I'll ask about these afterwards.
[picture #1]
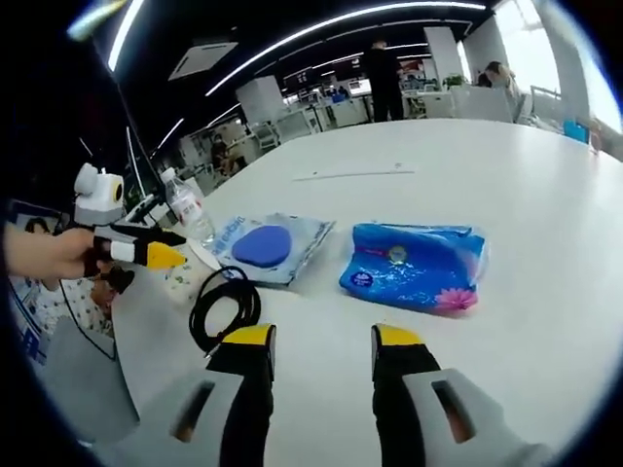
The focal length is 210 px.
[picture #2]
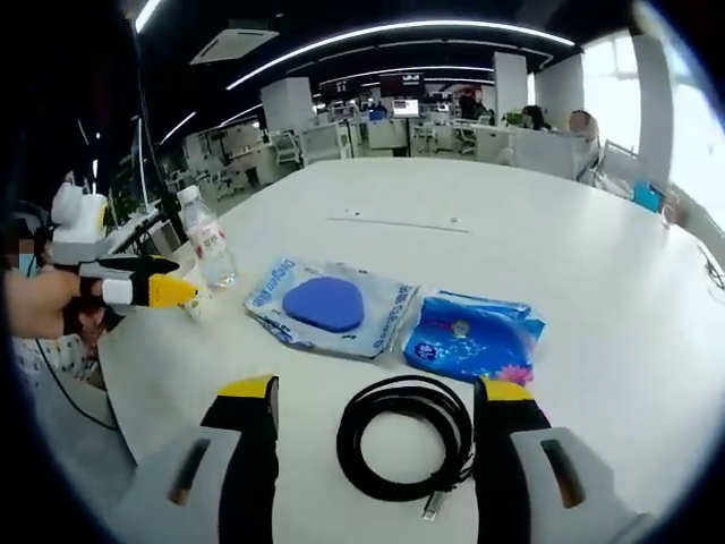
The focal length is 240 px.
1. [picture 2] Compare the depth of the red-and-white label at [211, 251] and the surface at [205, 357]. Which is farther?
the red-and-white label at [211, 251]
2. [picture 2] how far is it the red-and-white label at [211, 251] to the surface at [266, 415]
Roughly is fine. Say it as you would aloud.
thirty-three centimetres
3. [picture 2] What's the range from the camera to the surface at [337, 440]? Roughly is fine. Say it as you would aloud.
sixteen centimetres
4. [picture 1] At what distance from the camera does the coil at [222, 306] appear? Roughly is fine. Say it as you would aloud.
twenty-three centimetres
